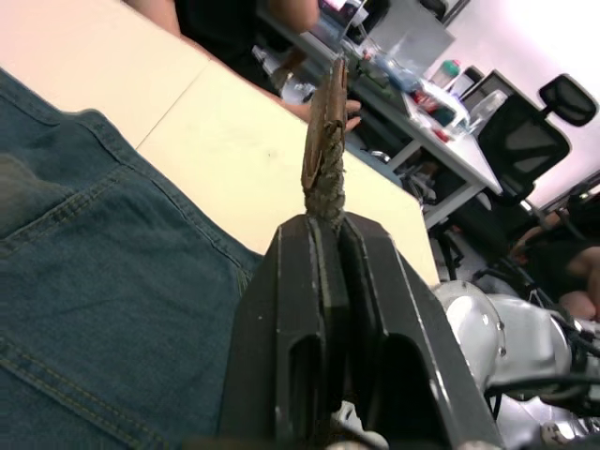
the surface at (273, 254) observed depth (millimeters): 73
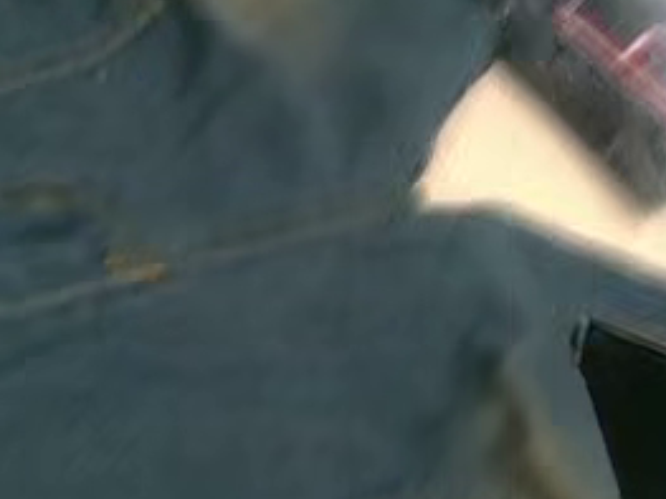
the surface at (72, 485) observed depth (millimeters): 247
